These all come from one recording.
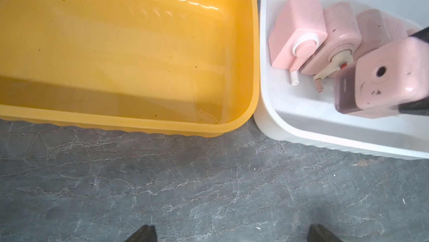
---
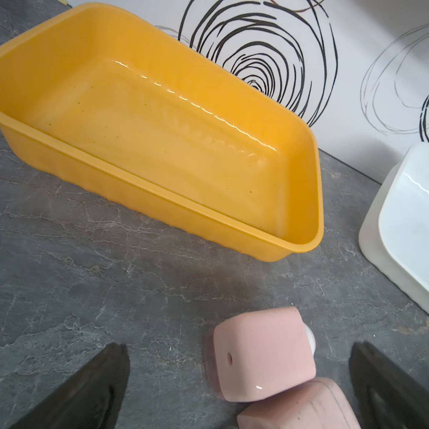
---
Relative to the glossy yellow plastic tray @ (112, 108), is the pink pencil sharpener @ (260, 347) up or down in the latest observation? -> down
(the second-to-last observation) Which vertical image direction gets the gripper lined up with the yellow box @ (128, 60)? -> up
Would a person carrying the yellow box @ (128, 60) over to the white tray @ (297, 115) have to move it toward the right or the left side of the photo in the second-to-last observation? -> right
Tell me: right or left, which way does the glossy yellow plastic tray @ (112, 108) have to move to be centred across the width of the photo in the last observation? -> right
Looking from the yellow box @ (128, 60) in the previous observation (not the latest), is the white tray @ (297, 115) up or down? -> down
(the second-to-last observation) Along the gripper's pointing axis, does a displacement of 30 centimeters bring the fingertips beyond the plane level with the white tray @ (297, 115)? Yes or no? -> Yes
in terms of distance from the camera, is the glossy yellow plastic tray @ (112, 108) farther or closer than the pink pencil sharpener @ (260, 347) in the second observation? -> farther
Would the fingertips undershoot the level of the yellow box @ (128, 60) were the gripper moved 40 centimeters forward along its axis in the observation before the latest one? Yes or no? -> No
